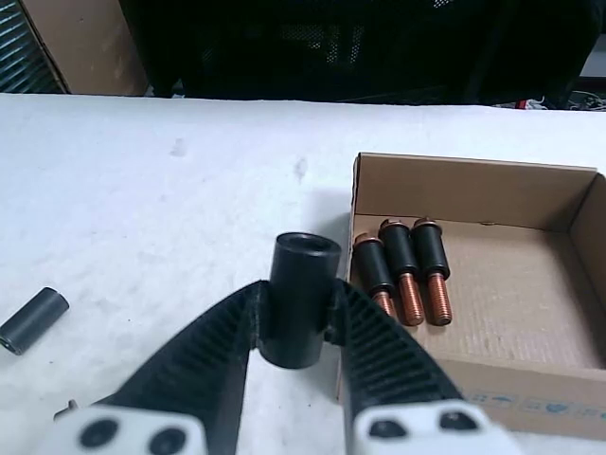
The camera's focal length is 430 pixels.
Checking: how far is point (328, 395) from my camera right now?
205 mm.
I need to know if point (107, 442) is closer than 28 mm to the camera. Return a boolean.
False
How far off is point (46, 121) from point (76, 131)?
39 mm.
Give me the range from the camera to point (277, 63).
578 mm.
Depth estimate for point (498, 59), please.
560 mm.
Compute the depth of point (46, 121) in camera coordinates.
406 mm.
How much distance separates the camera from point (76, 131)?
393 mm.
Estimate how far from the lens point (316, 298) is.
129 mm.
